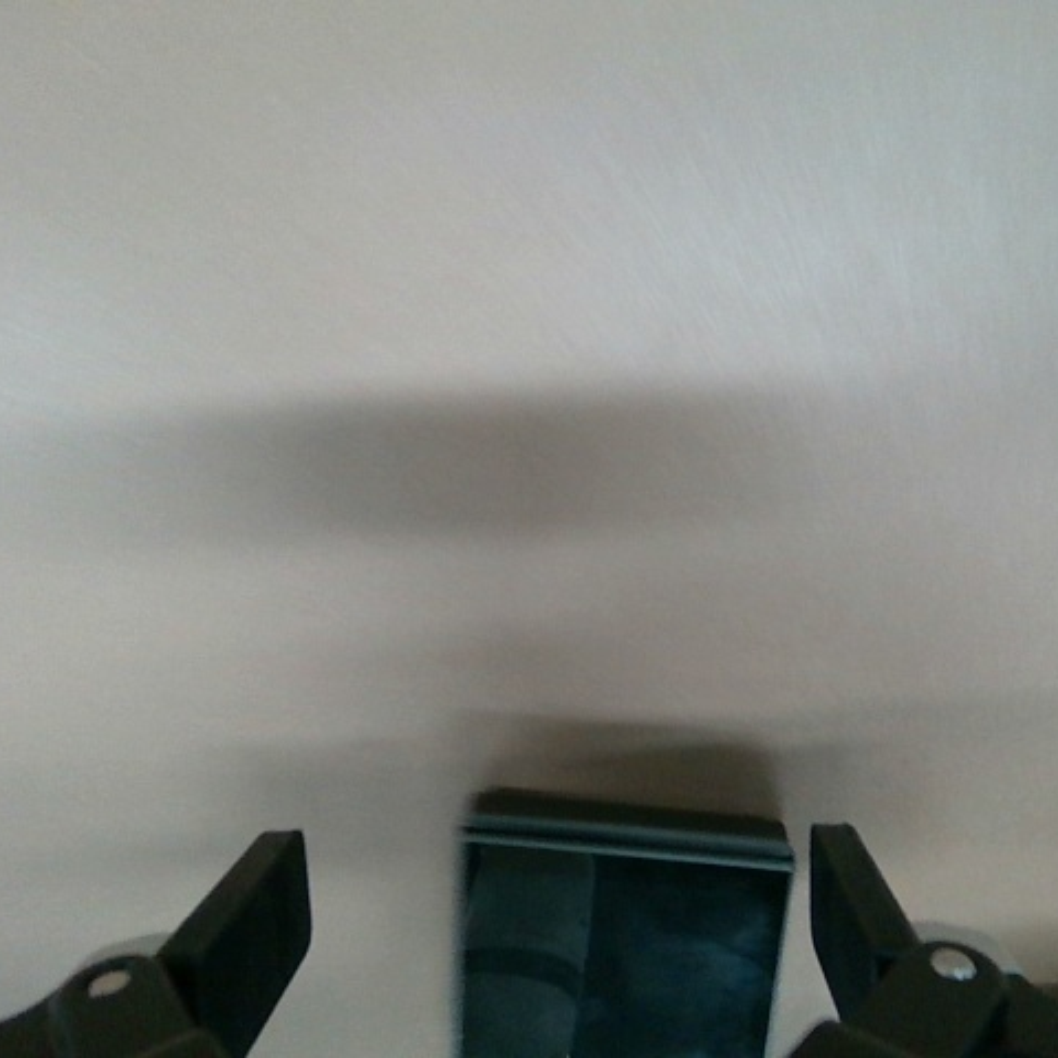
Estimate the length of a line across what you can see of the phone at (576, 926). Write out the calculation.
Real size ≈ 6.6 cm
Edge pixels: (459, 924), (780, 932)
Apparent size = √((780 − 459)² + (932 − 924)²) = 321 px
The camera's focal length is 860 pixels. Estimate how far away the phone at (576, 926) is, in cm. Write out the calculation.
Distance = focal length × real size / apparent size = 860 × 6.6 / 321 = 17.7 cm
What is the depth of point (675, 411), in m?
0.167
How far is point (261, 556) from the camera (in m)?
0.177
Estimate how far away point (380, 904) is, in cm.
19.3
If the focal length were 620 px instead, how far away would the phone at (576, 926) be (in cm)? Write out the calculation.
Distance = focal length × real size / apparent size = 620 × 6.6 / 321 = 12.7 cm
